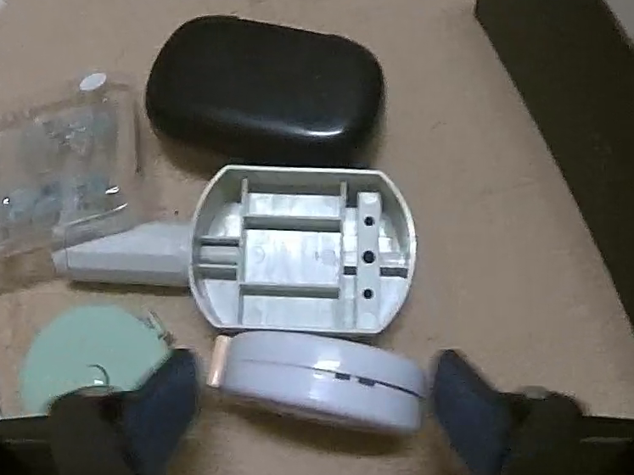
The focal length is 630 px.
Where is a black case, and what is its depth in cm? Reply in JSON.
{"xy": [258, 92], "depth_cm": 19.4}
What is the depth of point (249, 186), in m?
0.19
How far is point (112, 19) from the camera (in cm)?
24.6
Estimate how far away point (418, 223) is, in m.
0.21
